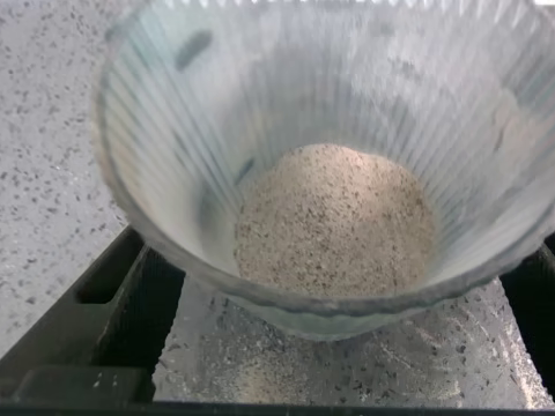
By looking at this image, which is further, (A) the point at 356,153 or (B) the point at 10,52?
(B) the point at 10,52

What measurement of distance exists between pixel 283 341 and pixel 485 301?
0.271 feet

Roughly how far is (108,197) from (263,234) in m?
0.079

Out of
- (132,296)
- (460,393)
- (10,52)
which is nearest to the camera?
(132,296)

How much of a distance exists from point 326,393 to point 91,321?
0.095 metres

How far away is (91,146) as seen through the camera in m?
0.198

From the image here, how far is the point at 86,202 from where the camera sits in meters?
0.183

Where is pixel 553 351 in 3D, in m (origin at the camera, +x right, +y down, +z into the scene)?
(0.063, 0.033, 0.081)

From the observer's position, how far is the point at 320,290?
0.490 feet

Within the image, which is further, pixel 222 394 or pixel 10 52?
pixel 10 52

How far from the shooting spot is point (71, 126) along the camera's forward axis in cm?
20.4

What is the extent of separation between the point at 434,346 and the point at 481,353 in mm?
18

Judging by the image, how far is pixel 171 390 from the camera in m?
0.143

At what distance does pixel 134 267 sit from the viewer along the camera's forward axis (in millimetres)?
87

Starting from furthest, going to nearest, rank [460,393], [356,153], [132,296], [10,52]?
[10,52] > [356,153] > [460,393] > [132,296]

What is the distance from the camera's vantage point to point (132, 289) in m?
0.083

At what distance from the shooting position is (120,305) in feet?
0.257

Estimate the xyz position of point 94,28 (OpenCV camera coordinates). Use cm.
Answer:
(-11.2, -11.1, 23.7)

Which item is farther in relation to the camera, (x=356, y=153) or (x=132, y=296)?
(x=356, y=153)

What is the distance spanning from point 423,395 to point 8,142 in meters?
0.230

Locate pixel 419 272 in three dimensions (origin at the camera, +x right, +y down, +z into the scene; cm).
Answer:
(5.8, 2.6, 14.9)

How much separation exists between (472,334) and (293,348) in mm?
70

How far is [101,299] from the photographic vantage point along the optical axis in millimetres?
83
